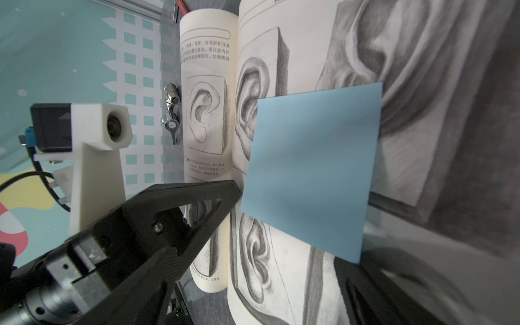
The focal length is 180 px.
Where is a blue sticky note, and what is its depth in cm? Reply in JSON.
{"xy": [309, 174], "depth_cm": 10.5}
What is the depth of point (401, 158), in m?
0.073
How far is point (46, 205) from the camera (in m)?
0.477
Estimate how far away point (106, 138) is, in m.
0.128
